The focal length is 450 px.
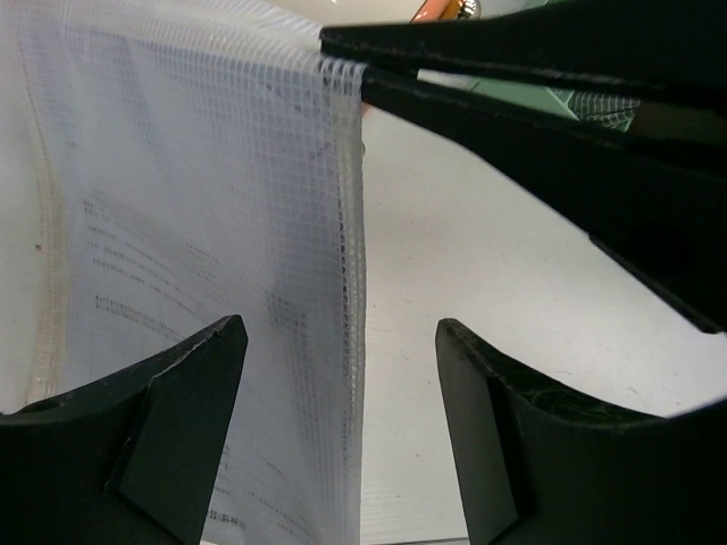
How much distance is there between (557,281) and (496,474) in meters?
0.479

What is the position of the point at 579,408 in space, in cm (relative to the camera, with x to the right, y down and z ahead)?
(3.7, 2.2, 7.3)

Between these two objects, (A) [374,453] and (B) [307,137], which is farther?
(A) [374,453]

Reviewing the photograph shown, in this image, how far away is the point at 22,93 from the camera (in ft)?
1.080

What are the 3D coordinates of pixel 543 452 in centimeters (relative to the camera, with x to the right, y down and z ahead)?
(2.7, 2.5, 6.4)

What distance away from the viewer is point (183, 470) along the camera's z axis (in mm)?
97

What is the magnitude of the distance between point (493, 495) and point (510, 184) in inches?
19.08

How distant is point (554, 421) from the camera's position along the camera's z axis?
63 mm

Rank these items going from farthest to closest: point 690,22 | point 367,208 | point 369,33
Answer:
point 367,208 > point 369,33 > point 690,22

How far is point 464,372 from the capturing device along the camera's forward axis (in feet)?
0.358

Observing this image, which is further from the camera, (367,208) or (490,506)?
(367,208)

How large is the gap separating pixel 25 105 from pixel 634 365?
2.175 ft

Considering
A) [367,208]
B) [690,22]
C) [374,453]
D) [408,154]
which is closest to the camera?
[690,22]

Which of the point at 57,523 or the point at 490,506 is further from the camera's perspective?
the point at 490,506

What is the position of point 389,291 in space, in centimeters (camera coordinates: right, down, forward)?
(3.2, 1.3, 42.1)

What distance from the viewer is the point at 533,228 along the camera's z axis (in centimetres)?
51.8

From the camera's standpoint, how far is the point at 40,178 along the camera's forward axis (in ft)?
1.053

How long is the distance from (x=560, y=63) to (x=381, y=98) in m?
0.034

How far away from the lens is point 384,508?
1.223ft

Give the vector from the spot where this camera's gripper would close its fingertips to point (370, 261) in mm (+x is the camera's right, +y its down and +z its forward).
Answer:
(20, -31, 271)

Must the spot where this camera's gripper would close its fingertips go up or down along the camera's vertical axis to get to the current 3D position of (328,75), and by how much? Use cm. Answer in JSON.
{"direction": "up", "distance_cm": 5.8}

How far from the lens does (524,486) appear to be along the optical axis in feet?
0.232

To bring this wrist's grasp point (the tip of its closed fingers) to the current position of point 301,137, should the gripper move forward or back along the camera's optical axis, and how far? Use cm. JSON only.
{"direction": "back", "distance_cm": 4.9}

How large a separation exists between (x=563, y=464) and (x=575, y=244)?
54.6 cm

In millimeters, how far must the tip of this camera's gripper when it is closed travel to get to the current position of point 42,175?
296

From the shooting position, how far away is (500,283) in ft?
1.566
